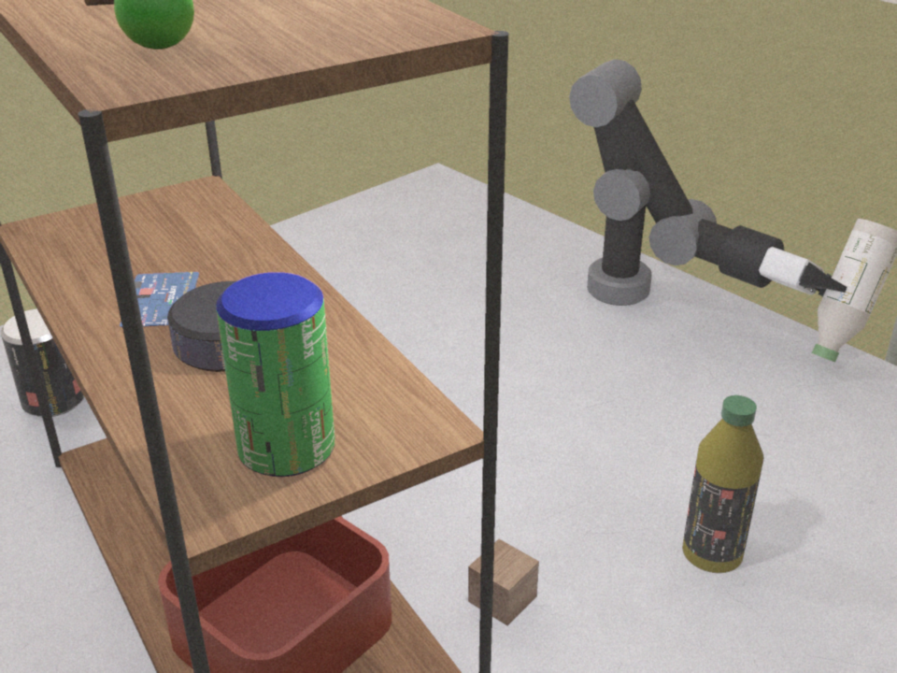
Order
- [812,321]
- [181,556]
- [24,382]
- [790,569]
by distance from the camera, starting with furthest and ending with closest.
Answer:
[812,321] → [24,382] → [790,569] → [181,556]

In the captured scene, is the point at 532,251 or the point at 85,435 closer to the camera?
the point at 85,435

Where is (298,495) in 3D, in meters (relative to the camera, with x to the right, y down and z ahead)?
(-0.097, 0.103, 0.670)

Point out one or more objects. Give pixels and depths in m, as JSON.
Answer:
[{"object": "bin", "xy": [290, 602], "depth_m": 0.960}, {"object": "bottle", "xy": [724, 490], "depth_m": 0.958}]

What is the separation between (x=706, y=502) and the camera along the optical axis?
976 mm

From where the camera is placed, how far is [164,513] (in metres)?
0.594

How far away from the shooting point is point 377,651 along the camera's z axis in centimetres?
91.7

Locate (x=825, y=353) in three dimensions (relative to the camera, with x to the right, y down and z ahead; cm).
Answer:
(46.0, 2.1, 127.0)

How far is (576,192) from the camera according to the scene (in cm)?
323.7

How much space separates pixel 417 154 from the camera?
3486 mm

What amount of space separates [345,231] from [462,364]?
1.337ft

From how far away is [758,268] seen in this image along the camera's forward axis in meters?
1.310

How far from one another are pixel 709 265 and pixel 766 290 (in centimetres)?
17.9

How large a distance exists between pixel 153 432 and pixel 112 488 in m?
0.580

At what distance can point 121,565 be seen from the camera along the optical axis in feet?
3.298

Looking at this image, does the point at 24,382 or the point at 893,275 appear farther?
the point at 893,275

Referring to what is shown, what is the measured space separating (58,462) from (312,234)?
1.962ft

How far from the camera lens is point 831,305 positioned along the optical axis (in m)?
1.259
